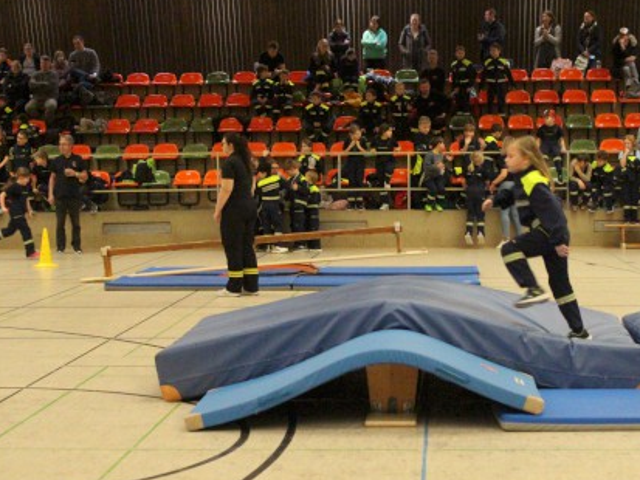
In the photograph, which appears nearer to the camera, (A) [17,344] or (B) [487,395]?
(B) [487,395]

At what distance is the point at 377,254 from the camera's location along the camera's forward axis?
16479 millimetres

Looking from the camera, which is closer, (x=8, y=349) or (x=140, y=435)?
(x=140, y=435)

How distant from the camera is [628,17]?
2502 centimetres

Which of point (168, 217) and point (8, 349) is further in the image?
point (168, 217)

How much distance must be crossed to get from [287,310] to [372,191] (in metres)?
12.1

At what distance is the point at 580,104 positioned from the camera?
2168cm

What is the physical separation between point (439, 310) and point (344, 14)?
20469 millimetres

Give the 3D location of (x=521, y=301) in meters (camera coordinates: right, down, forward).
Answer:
(1.49, 0.45, 7.39)

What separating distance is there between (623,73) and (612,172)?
192 inches

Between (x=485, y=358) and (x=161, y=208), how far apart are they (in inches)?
566

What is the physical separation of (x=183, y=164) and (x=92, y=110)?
3399mm

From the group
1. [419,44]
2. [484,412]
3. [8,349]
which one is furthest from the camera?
[419,44]

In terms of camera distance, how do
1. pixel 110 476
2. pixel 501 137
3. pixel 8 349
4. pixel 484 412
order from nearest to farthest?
1. pixel 110 476
2. pixel 484 412
3. pixel 8 349
4. pixel 501 137

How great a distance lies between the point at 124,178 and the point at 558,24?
11.6 meters

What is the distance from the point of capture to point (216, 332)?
6.97 m

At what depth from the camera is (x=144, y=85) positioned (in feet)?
80.0

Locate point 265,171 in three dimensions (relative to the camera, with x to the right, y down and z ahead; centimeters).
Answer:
(-87, -111, 1627)

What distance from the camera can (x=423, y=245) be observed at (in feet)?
61.6

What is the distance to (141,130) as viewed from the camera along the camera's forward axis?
22.0 m

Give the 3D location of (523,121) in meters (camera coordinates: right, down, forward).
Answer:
(4.16, -2.43, 20.47)

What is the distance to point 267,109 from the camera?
71.6ft

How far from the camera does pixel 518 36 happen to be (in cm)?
2543
